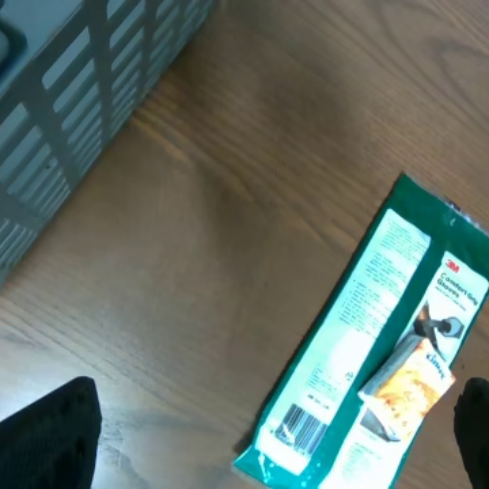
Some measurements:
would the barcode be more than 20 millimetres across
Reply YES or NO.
YES
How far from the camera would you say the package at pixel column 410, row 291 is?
405 millimetres
